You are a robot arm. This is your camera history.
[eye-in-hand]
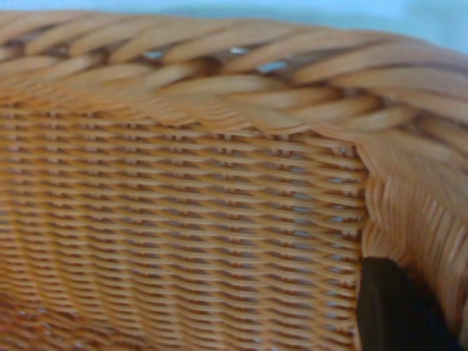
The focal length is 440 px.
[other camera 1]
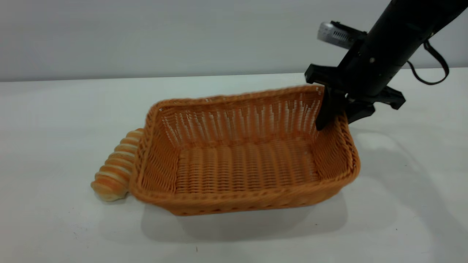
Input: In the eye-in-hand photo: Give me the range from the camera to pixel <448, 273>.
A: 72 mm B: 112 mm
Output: B
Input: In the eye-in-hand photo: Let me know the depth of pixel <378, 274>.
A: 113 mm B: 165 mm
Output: A
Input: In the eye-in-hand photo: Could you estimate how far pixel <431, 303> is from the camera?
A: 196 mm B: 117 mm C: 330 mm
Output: B
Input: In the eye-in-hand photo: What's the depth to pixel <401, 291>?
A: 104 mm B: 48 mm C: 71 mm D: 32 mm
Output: A
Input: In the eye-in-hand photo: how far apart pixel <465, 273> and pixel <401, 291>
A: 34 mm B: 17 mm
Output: B
